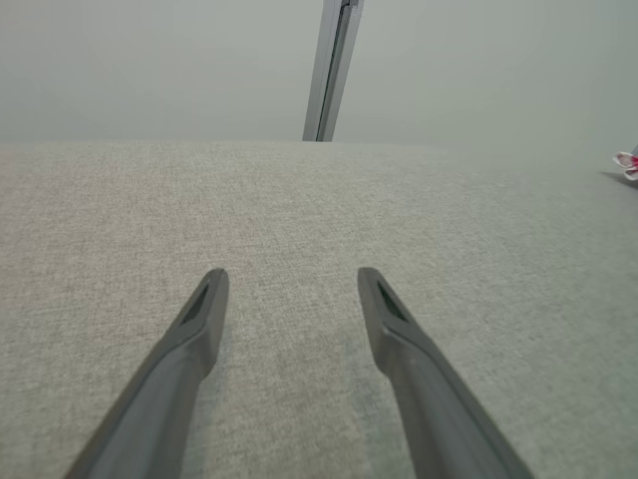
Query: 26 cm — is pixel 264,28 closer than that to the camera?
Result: no
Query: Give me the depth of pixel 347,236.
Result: 17.2 cm
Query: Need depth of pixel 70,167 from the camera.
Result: 19.6 cm
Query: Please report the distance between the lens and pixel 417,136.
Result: 70.2 cm
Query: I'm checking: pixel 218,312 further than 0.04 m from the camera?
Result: yes
